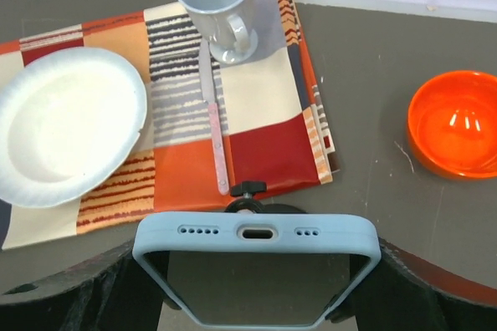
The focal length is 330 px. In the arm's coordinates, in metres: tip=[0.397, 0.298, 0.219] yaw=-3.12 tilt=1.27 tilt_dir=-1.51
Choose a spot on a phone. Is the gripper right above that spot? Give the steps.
Phone: at (246, 271)
Spot straight below the gripper: (287, 276)
Offset right in the picture ≈ 0.000 m
Offset up in the picture ≈ -0.024 m
Picture right, in the arm's axes = (cos(yaw), sin(yaw)) = (cos(-3.12), sin(-3.12)) = (-1.000, -0.022)
Picture up, in the arm's axes = (-sin(yaw), cos(yaw)) = (0.022, -1.000)
Move = offset right * picture right + offset up * picture up = 0.000 * (-1.000, -0.022) + (-0.024) * (0.022, -1.000) = (-0.001, 0.024) m
Goal = tip + move = (0.397, 0.298) + (-0.001, 0.024) = (0.396, 0.322) m
Length of the move = sqrt((-0.001)^2 + 0.024^2) = 0.024 m
Lined up (within 0.02 m)? 0.024 >= 0.02, so no
